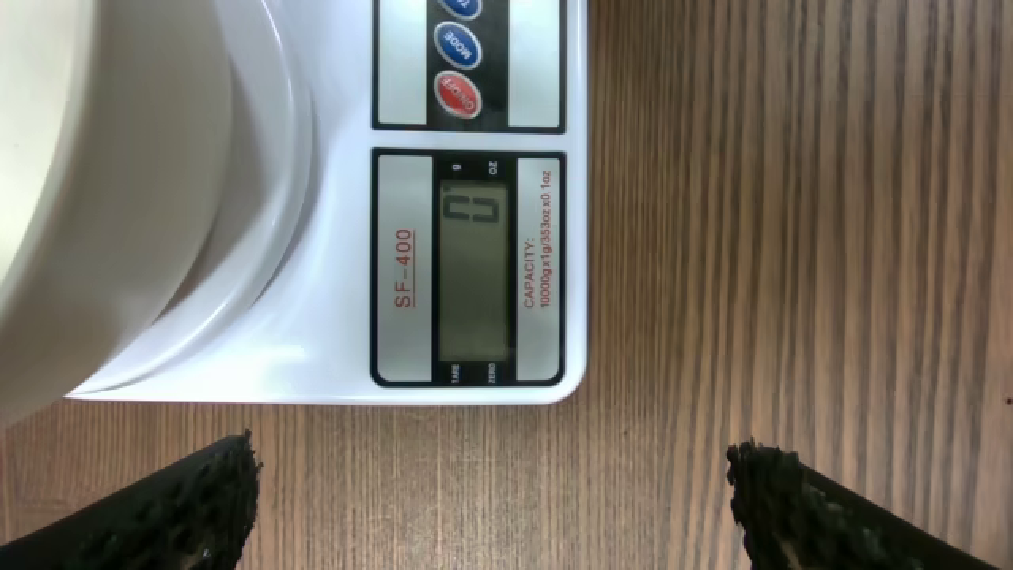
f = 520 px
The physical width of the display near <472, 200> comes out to 2.0 centimetres.
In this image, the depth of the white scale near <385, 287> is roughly 14.6 centimetres.
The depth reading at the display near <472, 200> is 14.8 centimetres.
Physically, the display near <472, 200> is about 5.1 centimetres in length.
